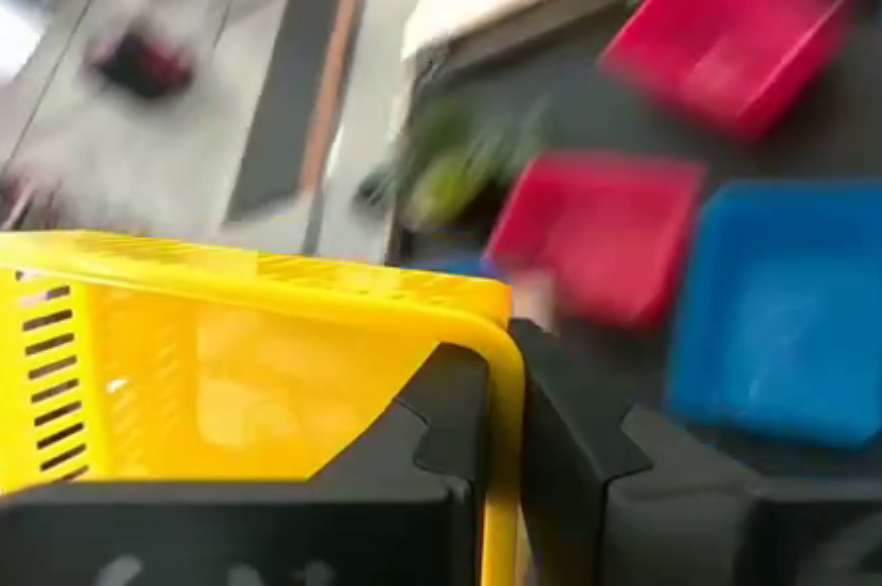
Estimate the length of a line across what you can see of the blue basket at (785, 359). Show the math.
Actual span ≈ 17.0 cm
Opposite edges: (781, 436), (799, 183)
Span in pixels = sqrt((799 - 781)^2 + (436 - 183)^2) = 254 px
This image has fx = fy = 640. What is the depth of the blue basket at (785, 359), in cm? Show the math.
Depth = focal length * actual span / span in pixels = 640 * 17.0 / 254 = 42.8 cm
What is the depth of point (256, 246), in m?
2.387
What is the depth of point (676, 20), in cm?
60.0
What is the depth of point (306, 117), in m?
2.578
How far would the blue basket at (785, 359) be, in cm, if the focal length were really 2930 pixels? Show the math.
Depth = focal length * actual span / span in pixels = 2930 * 17.0 / 254 = 196.1 cm
